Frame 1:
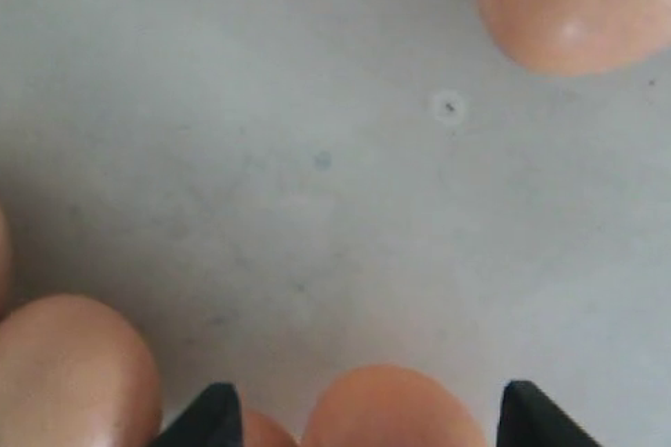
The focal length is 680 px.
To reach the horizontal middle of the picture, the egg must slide right.
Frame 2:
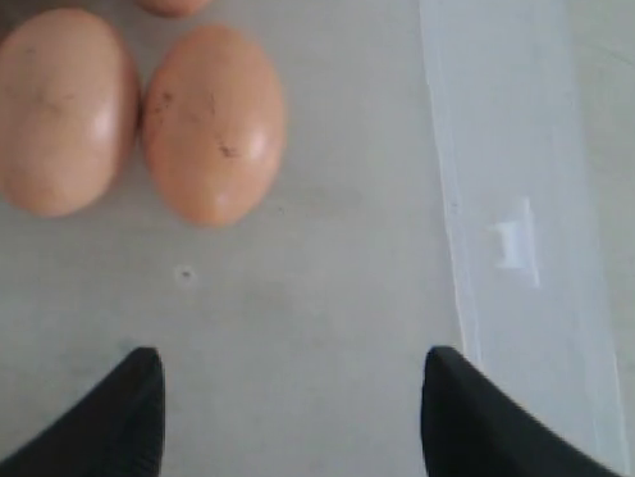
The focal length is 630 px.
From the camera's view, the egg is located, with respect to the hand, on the left.
